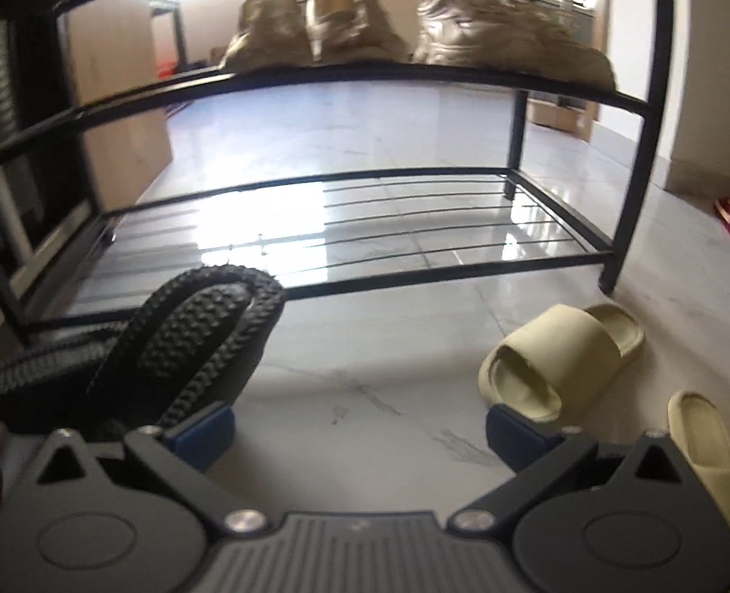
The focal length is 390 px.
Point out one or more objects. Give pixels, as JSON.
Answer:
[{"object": "black metal shoe rack", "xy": [335, 188]}]

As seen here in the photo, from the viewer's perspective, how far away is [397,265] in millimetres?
504

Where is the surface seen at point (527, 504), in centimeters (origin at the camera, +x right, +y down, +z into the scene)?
(3.1, 3.9, 6.2)

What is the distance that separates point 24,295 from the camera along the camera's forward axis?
400mm

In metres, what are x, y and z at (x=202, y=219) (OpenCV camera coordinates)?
(-0.281, -0.136, 0.629)

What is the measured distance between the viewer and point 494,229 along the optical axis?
0.59 m

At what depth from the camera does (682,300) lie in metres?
0.45

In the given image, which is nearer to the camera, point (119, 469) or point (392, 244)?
point (119, 469)

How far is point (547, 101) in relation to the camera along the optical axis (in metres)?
1.25

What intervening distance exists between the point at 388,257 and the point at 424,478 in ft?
1.01

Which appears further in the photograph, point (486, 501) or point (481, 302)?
point (481, 302)

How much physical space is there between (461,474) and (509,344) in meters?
0.13

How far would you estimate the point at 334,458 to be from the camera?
0.29 meters

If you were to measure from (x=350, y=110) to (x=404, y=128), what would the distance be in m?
0.36

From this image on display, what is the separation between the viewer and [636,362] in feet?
1.18

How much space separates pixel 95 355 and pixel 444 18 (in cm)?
47.2

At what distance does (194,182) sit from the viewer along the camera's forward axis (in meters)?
0.82

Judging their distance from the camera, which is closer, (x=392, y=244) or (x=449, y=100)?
(x=392, y=244)
